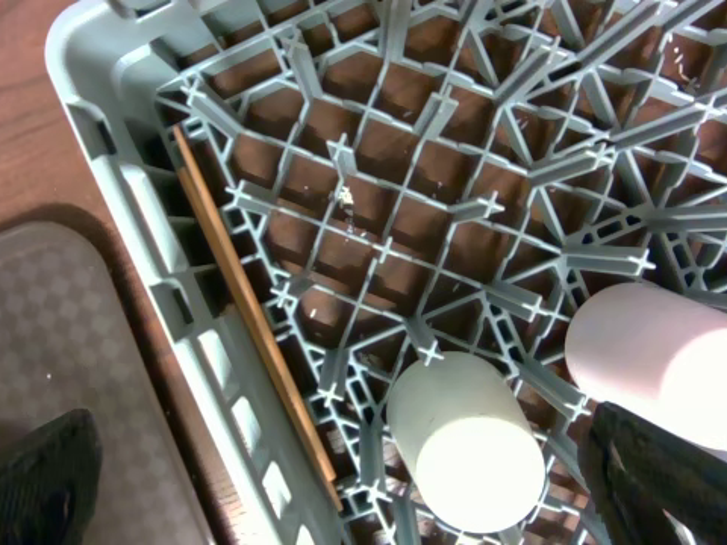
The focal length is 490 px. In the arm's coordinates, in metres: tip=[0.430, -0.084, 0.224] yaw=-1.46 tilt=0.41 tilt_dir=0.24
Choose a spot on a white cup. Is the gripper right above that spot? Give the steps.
White cup: at (470, 453)
Where the gripper would land: (354, 318)
Gap right in the image ≈ 0.054 m
Gap up in the image ≈ -0.050 m
Image right, in the arm's axes = (cos(yaw), sin(yaw)) = (cos(-1.46), sin(-1.46)) = (0.111, -0.994)
Image up, in the arm's axes = (-sin(yaw), cos(yaw)) = (0.994, 0.111)
Move = gap right × image right + gap up × image up = 0.054 × (0.111, -0.994) + (-0.050) × (0.994, 0.111) = (-0.044, -0.059) m
Goal = tip + move = (0.430, -0.084) + (-0.044, -0.059) = (0.386, -0.143) m
Distance to move = √((-0.044)² + (-0.059)²) = 0.074 m
Lined up (within 0.02 m)? 0.074 ≥ 0.02, so no
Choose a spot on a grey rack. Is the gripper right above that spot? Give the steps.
Grey rack: at (682, 217)
Where the gripper would land: (354, 318)
Gap right in the image ≈ 0.184 m
Gap up in the image ≈ 0.061 m
Image right, in the arm's axes = (cos(yaw), sin(yaw)) = (cos(-1.46), sin(-1.46)) = (0.111, -0.994)
Image up, in the arm's axes = (-sin(yaw), cos(yaw)) = (0.994, 0.111)
Move = gap right × image right + gap up × image up = 0.184 × (0.111, -0.994) + 0.061 × (0.994, 0.111) = (0.081, -0.176) m
Goal = tip + move = (0.430, -0.084) + (0.081, -0.176) = (0.511, -0.260) m
Distance to move = √(0.081² + (-0.176)²) = 0.194 m
Lined up (within 0.02 m)? 0.194 ≥ 0.02, so no
